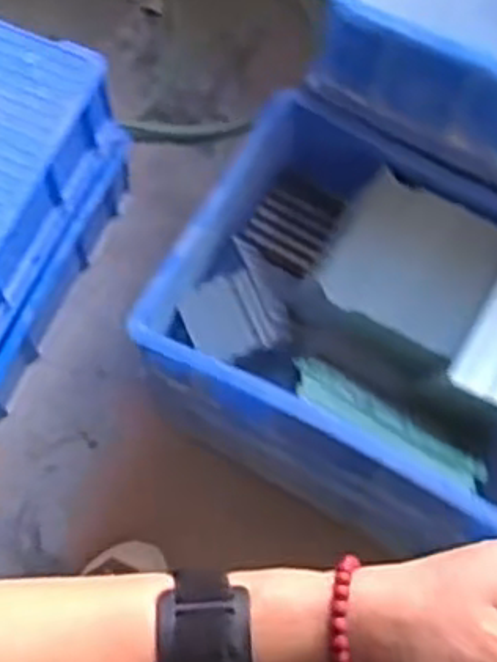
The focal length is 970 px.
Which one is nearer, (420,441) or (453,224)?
(420,441)

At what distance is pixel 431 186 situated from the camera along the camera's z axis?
1.082 metres

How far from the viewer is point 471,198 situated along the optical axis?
1.071m

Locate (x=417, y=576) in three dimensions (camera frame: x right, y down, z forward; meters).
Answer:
(0.065, 0.095, 0.382)

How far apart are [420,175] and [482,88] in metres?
0.145

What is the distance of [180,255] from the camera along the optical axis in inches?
40.75

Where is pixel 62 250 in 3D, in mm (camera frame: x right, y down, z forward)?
(-256, -110, 1317)

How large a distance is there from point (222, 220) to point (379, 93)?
8.59 inches

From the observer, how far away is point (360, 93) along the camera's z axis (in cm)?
105.0

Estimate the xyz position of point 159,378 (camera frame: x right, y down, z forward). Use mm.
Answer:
(-107, 56, 1159)

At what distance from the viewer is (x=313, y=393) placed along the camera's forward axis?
1.008m

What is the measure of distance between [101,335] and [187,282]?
437 millimetres

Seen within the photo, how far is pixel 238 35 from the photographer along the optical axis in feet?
5.272

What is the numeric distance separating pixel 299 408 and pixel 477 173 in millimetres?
322

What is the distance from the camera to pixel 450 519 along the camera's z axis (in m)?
0.976

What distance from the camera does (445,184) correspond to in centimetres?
107.6

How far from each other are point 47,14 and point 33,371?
2.137 ft

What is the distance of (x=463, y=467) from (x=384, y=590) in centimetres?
62.4

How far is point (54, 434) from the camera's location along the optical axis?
1386mm
